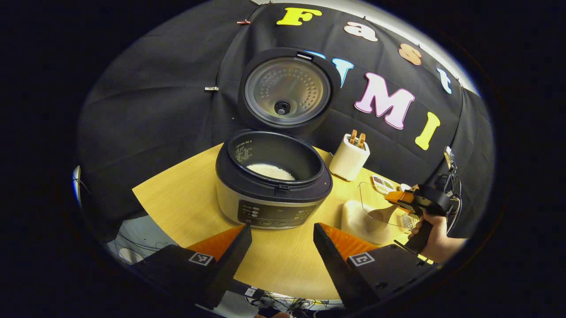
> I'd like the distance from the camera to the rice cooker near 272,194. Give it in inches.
8 inches
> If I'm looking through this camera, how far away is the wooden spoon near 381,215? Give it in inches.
11 inches
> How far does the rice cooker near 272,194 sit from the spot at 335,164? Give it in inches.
17 inches
